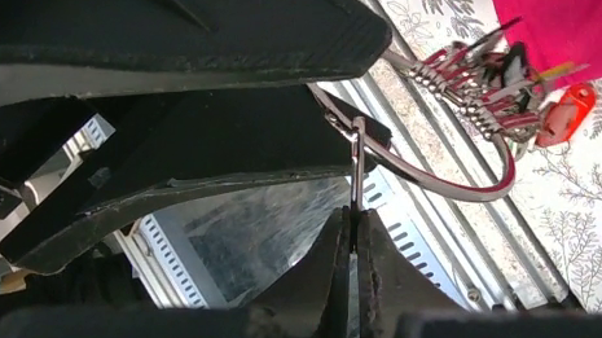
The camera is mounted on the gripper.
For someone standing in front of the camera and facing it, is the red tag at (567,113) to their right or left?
Left.
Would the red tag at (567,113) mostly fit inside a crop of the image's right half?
Yes.
